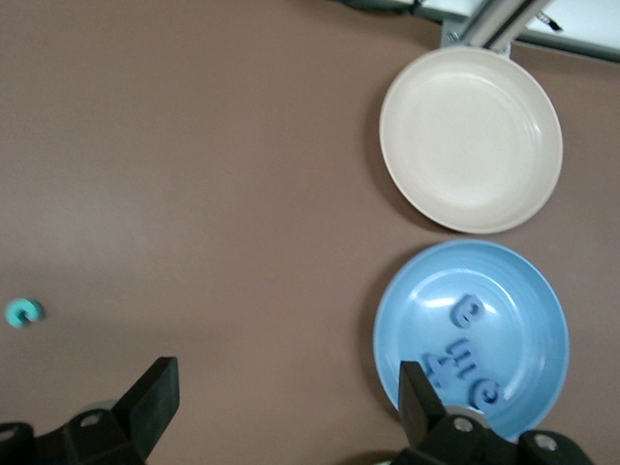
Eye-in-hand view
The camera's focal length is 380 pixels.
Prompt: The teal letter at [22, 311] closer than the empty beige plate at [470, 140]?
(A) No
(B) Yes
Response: B

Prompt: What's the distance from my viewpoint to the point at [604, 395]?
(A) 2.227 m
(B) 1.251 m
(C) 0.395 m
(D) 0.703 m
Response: C

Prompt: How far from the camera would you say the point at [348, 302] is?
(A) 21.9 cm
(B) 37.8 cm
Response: B

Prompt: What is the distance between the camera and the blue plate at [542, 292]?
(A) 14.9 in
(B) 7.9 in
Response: A

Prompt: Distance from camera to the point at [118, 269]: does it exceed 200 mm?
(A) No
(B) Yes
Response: B

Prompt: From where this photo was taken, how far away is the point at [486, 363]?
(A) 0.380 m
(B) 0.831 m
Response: A

